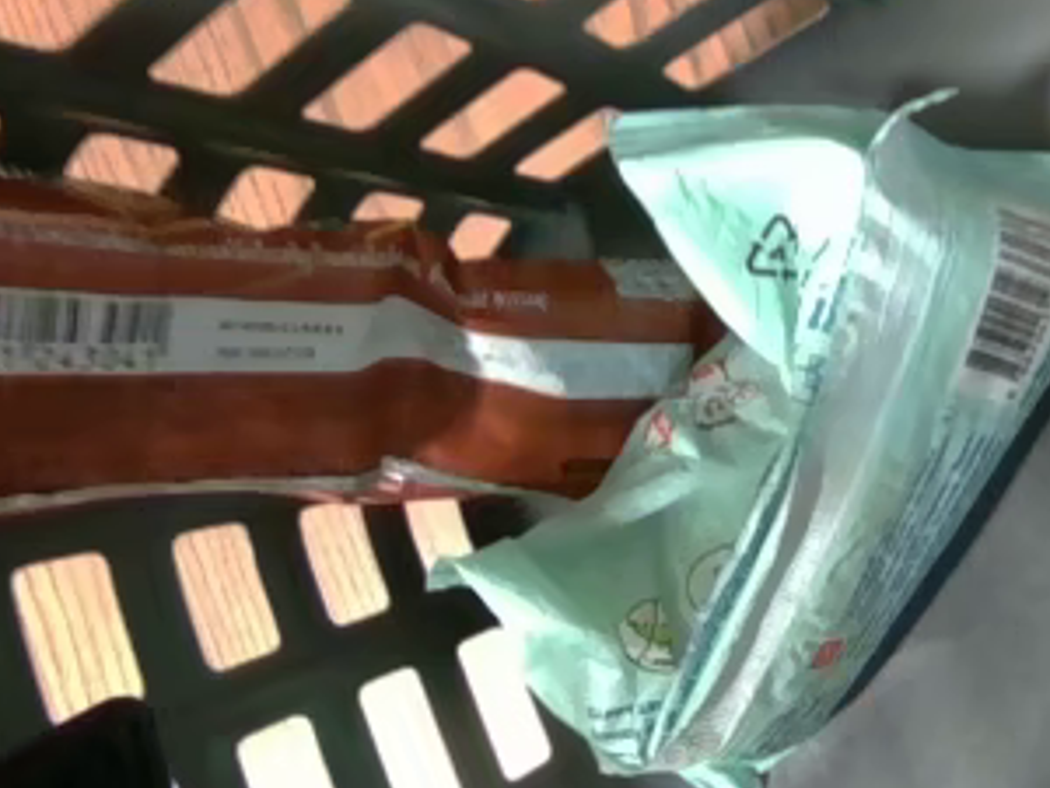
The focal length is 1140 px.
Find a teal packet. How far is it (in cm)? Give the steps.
Position in the image: (901, 264)
Edges: (551, 709), (914, 126)
Size in pixels = √((914 − 551)² + (709 − 126)²) = 687 px
True size ≈ 9.9 cm
Distance = focal length × true size / size in pixels = 1140 × 9.9 / 687 = 16.4 cm
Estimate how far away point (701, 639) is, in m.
0.160
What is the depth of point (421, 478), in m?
0.177
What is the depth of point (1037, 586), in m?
0.188
